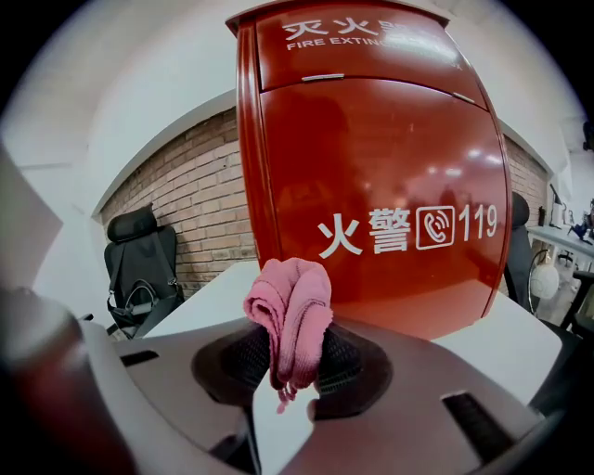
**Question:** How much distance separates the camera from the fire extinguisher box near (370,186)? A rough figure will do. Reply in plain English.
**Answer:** 0.10 m, roughly.

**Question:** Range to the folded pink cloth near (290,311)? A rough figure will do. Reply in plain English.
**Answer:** That's 0.08 m.

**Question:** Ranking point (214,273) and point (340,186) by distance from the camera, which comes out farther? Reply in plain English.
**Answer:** That would be point (214,273).

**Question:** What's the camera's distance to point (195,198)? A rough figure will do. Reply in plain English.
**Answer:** Its depth is about 0.59 m.

